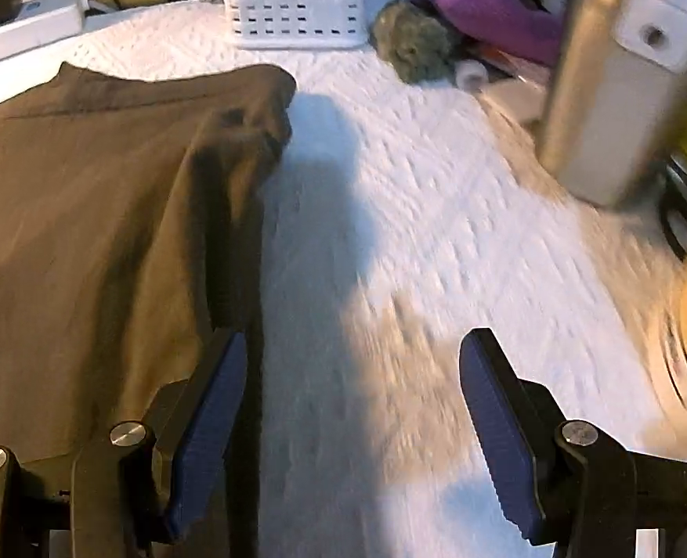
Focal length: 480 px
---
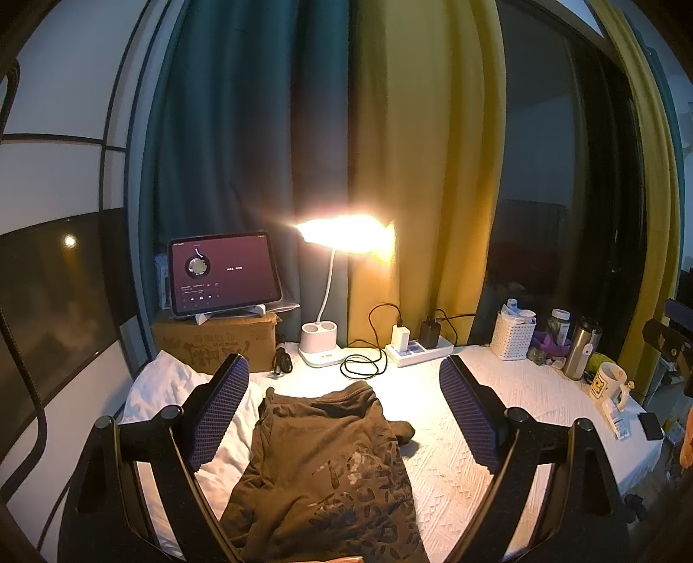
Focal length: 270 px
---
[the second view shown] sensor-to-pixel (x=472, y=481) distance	29.5 centimeters
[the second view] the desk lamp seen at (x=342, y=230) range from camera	53.1 centimeters
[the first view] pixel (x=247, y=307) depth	17.4 centimeters
